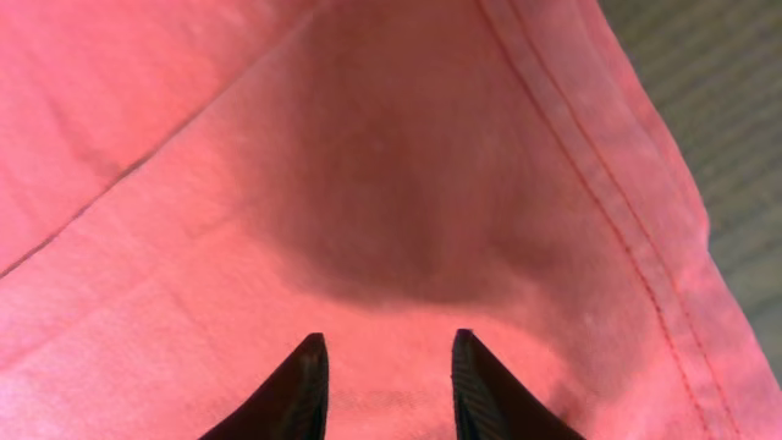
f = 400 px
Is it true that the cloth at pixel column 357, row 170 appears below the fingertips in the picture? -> nope
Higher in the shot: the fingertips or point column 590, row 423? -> the fingertips
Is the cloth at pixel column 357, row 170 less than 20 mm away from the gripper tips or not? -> nope
